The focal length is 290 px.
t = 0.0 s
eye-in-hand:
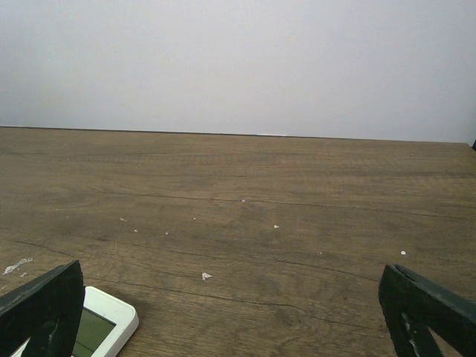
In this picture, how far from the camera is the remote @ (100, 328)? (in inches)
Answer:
7.6
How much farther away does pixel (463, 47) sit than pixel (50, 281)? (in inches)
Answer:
12.3
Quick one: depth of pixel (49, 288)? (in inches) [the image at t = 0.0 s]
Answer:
2.9
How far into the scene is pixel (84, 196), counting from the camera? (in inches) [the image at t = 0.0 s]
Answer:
13.6
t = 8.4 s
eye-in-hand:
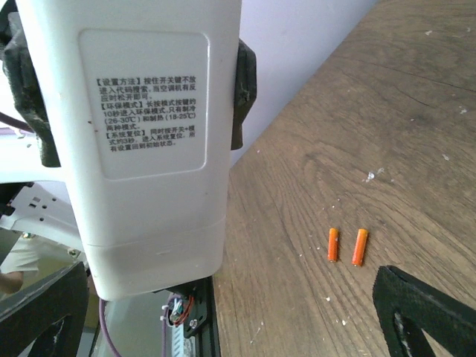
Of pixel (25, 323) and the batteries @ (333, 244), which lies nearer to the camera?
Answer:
pixel (25, 323)
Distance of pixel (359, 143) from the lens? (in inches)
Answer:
16.8
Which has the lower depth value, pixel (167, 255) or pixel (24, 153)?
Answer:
pixel (167, 255)
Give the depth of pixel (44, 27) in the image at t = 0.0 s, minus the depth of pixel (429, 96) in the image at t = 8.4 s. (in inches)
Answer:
3.7
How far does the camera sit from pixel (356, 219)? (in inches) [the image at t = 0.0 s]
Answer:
11.5
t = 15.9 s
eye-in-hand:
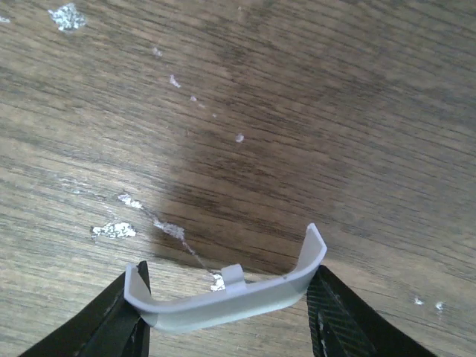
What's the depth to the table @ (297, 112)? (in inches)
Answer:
3.4
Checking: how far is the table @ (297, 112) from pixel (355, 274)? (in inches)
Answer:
2.6
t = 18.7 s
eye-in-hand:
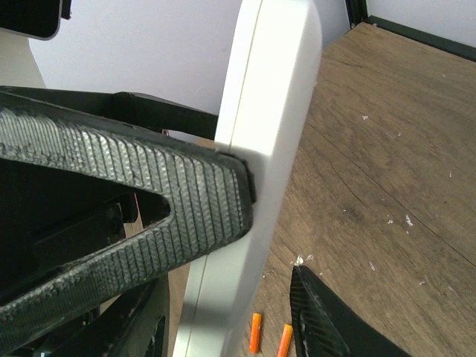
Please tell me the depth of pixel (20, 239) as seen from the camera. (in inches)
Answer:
2.8
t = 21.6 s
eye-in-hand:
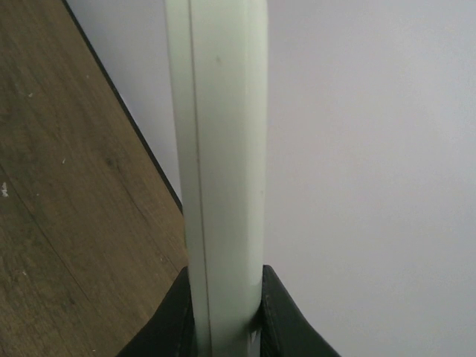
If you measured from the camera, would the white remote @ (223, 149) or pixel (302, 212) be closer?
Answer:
white remote @ (223, 149)
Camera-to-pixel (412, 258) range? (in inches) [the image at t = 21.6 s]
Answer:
17.3
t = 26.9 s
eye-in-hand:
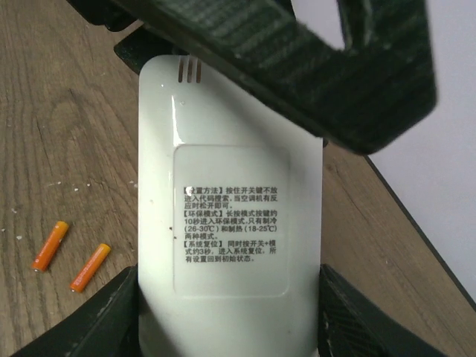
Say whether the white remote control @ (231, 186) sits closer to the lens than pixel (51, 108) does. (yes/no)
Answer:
Yes.
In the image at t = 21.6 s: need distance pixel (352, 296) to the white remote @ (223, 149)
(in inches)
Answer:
20.1
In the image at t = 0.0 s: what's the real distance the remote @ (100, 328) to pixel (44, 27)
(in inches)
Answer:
19.3
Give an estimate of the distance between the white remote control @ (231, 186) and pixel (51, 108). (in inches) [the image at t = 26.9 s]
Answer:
12.8
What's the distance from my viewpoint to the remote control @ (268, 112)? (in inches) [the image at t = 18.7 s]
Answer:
2.1
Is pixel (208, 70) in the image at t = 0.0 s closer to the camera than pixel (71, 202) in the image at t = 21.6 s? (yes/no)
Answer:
No.
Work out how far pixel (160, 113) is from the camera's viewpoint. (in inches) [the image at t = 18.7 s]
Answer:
5.1
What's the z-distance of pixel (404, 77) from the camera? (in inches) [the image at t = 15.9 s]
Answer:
3.2
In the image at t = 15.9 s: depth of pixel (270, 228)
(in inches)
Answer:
4.0
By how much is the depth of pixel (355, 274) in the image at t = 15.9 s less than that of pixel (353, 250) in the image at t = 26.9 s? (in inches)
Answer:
10.4
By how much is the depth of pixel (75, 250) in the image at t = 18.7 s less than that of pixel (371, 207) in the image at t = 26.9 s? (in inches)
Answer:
12.9
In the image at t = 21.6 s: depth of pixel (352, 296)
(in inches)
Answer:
18.9
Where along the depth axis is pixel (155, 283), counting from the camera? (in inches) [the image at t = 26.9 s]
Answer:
3.2
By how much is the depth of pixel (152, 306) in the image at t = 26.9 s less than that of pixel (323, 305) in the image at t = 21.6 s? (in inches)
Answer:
16.4
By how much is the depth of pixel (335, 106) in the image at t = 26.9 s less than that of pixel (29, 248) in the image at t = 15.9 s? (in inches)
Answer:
2.3
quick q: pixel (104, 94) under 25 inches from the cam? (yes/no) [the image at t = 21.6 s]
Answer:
Yes.
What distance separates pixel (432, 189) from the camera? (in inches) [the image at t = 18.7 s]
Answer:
13.7
